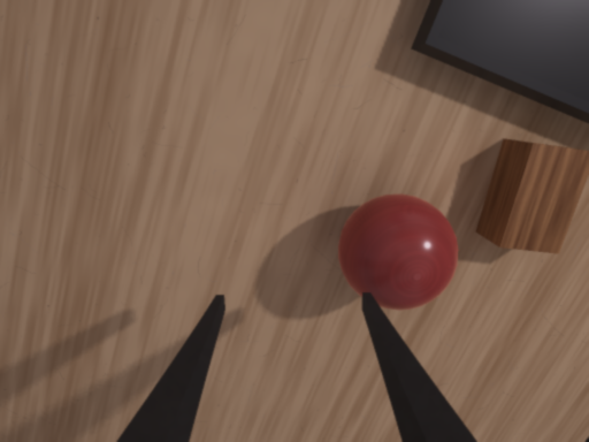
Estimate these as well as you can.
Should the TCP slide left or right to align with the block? Right
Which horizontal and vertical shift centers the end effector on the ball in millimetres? Right by 45 mm; up by 22 mm
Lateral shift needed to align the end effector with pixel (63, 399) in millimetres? Left by 147 mm
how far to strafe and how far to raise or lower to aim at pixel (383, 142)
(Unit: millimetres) Right by 49 mm; up by 63 mm
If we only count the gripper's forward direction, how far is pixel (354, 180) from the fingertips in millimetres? Approximately 57 mm
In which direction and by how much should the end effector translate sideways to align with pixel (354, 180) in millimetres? Right by 34 mm
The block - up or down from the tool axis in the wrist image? Up
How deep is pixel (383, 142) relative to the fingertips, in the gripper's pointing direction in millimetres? Approximately 58 mm
